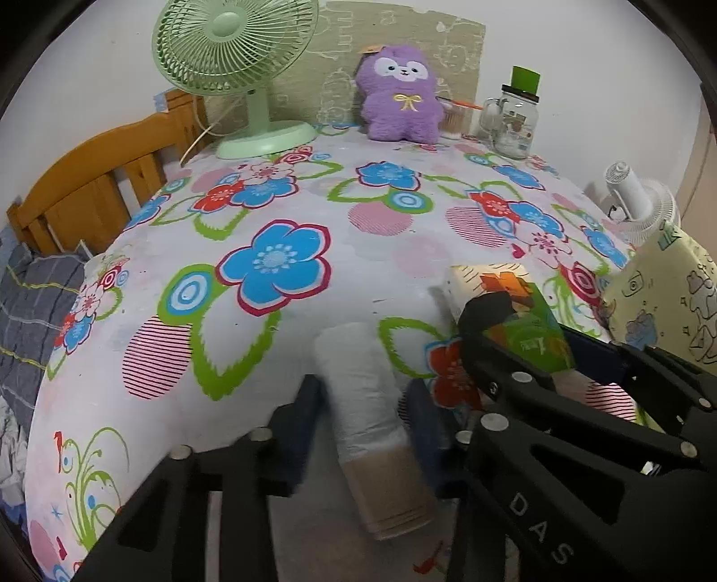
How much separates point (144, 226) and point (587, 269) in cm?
46.9

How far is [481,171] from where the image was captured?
12.86 inches

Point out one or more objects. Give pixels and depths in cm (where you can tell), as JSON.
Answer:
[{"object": "wooden bedframe", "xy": [90, 188]}, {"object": "white rolled cloth", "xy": [354, 358], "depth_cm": 11.8}, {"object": "green desk fan", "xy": [233, 58]}, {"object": "flowered tablecloth", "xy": [269, 367], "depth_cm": 13.6}]

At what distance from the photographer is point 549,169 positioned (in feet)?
1.327

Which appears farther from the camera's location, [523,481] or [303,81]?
[303,81]

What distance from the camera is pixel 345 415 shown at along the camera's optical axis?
101 millimetres

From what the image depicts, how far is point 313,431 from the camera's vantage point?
8.7cm

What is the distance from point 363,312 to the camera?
161mm

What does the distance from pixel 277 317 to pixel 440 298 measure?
10.1cm

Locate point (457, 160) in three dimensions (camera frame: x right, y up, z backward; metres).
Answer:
(0.141, 0.225, -0.345)

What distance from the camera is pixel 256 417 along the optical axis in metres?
0.119

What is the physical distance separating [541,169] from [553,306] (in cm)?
39.9

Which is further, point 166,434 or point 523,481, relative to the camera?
point 166,434

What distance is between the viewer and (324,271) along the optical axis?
182 mm

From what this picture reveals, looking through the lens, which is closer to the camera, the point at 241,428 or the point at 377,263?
the point at 241,428

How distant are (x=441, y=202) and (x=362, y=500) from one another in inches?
10.11

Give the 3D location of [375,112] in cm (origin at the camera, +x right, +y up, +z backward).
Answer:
(2.3, 31.9, -35.4)

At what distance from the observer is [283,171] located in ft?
0.958
